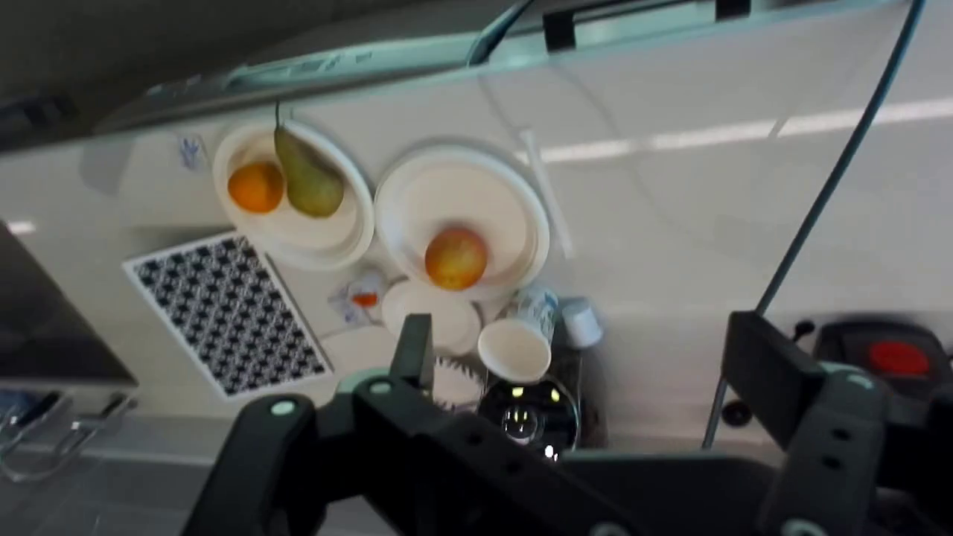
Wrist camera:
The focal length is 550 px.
The distance from the camera to the tapering green pear is 26.7 inches.
The distance from the camera to the taller printed cup is 25.6 inches.
The distance from the camera to the ball-shaped red-yellow fruit is 26.0 inches.
Edge to edge, the ball-shaped red-yellow fruit spans 3.2 inches.
